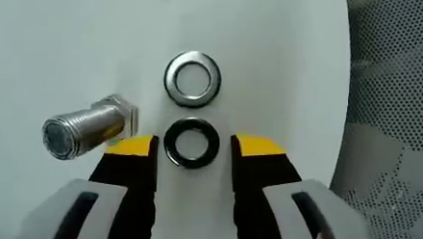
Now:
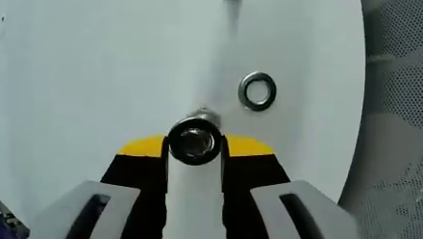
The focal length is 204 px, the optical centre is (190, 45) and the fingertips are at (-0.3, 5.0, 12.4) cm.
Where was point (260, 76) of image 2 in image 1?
[198, 60]
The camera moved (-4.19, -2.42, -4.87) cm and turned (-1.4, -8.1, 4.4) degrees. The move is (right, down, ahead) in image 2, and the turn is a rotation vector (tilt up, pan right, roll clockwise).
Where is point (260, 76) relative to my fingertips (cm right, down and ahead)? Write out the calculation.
In image 1: (198, 60)
Lens distortion: too large to triangulate
Estimated depth: about 18.7 cm
Right of the camera: about 6.8 cm
Down from the camera: about 3.0 cm
Offset = (right, down, depth) - fingertips = (6.8, 3.0, 18.7) - (-0.3, 5.0, 12.4) = (7.1, -2.0, 6.3) cm
Between the fingers? no
